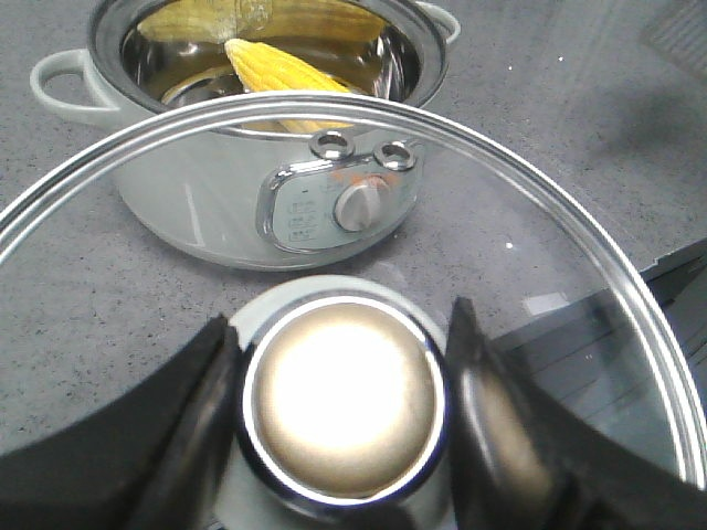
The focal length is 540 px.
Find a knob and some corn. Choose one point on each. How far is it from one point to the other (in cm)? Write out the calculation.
Knob: pixel (365, 201), depth ~ 33.4 cm
Corn: pixel (204, 21), depth ~ 44.9 cm
Gap in the image plane ~ 20.3 cm
Depth gap = 44.9 - 33.4 = 11.5 cm
Straight-line distance = sqrt(gap in the image plane**2 + depth gap**2) = sqrt(20.3**2 + 11.5**2) = 23.3 cm
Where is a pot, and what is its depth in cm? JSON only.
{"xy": [212, 204], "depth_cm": 33.3}
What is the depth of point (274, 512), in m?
0.099
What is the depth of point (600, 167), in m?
0.537
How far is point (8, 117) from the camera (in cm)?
49.1
